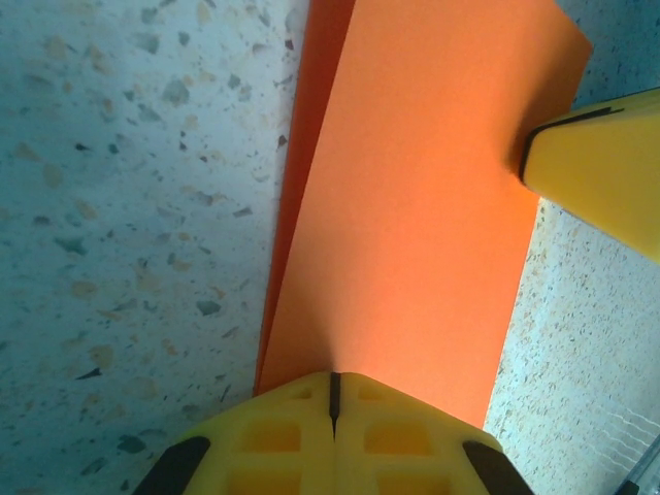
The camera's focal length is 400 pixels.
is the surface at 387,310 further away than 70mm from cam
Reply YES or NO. YES
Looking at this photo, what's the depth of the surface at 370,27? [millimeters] 72mm
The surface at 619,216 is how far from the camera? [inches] 3.6in
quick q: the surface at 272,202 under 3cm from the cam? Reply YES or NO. NO
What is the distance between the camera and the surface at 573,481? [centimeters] 27.1cm
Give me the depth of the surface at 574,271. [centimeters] 16.9cm
